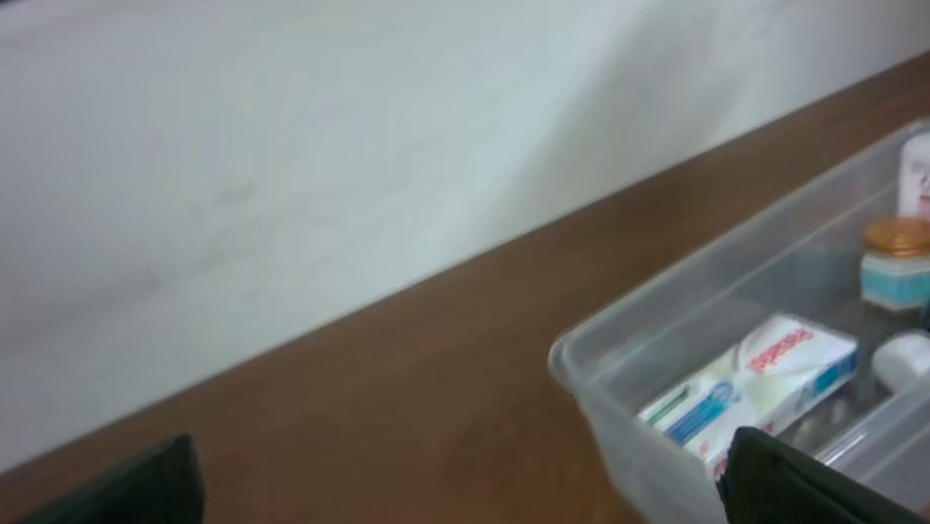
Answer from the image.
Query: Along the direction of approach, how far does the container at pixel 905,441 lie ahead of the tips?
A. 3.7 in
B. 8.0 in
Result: A. 3.7 in
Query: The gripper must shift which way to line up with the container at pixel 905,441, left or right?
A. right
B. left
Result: A. right
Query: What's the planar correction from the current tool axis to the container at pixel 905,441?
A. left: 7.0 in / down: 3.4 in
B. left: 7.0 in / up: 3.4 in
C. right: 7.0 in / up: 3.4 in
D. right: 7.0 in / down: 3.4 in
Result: D. right: 7.0 in / down: 3.4 in
